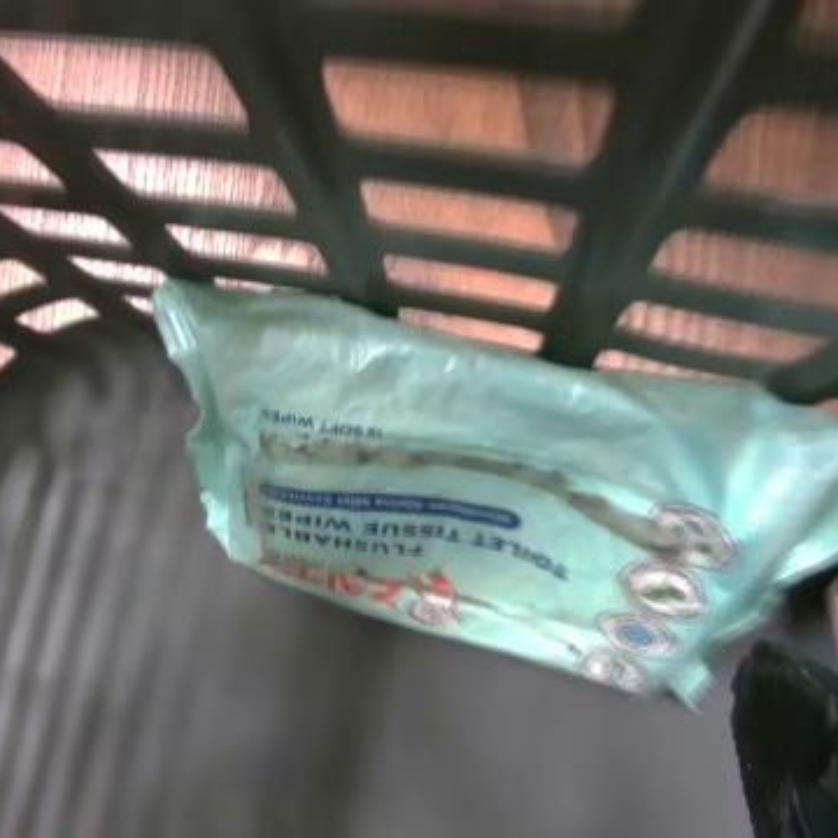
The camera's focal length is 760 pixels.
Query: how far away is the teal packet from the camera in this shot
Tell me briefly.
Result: Close to 134 mm.
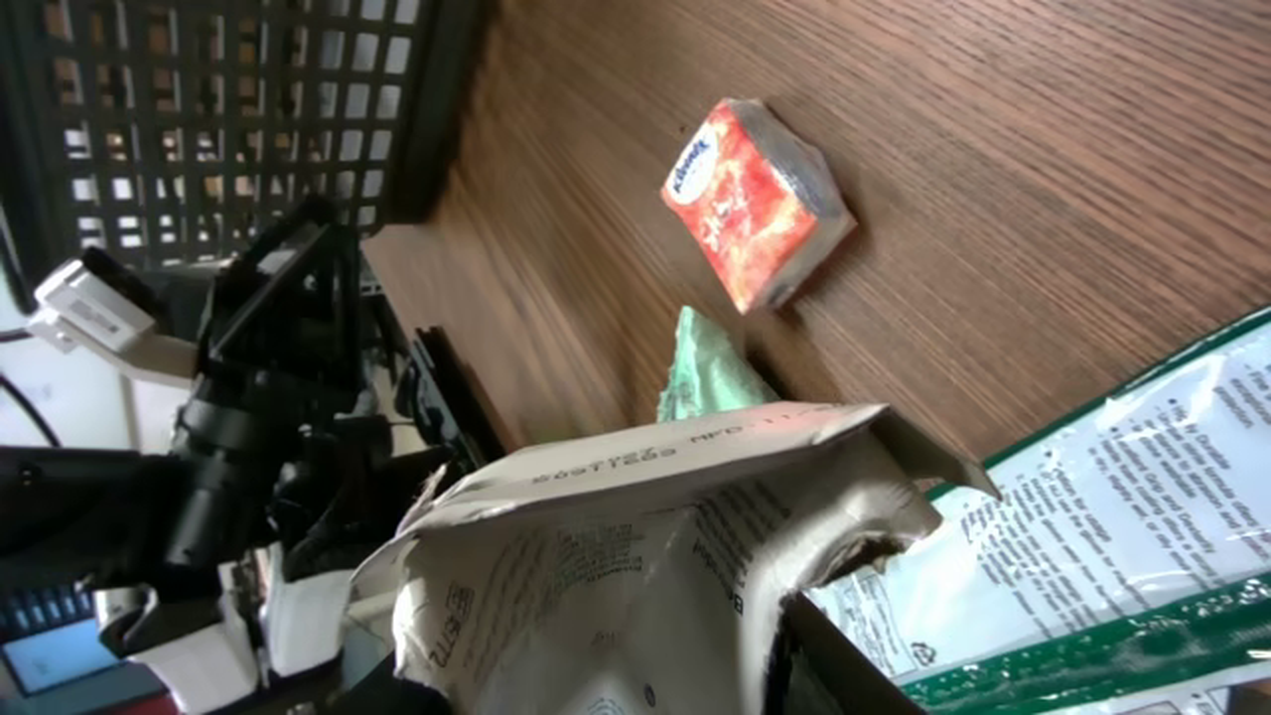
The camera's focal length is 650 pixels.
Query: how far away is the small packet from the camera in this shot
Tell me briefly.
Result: Close to 247 mm.
